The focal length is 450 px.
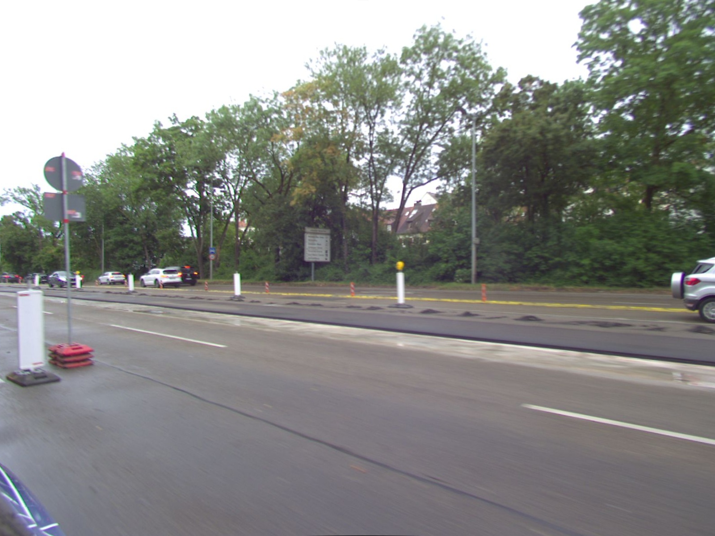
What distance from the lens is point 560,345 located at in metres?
8.36

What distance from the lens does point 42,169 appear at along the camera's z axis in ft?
24.4

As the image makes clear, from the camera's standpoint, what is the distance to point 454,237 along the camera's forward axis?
28427mm

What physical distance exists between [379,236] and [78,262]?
5680cm

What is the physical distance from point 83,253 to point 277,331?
67866mm

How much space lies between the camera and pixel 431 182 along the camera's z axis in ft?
108

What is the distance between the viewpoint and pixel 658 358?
721cm

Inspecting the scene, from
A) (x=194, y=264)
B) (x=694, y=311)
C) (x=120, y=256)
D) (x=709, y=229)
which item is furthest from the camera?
(x=120, y=256)

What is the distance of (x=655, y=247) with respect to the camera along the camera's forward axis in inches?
839

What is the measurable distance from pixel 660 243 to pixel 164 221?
55.0 metres

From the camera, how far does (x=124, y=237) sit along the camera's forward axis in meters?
58.2

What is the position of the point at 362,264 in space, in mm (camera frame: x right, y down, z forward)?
(416, -274, 33855)

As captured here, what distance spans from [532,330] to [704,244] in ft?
49.5

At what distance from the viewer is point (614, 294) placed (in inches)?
800

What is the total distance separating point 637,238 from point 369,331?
16.3 metres

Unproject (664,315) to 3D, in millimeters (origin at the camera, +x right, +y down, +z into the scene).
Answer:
(7960, 1194, 11389)

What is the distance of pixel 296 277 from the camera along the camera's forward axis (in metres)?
37.8

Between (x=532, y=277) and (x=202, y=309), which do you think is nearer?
(x=202, y=309)

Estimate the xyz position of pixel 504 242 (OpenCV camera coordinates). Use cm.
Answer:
(864, -146, 2592)

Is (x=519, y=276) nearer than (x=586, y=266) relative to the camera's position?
No

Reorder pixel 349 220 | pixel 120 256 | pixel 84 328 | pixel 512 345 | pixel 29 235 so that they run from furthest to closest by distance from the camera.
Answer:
pixel 29 235, pixel 120 256, pixel 349 220, pixel 84 328, pixel 512 345

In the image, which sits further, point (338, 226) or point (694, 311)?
point (338, 226)

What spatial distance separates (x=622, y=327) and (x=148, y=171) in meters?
45.0
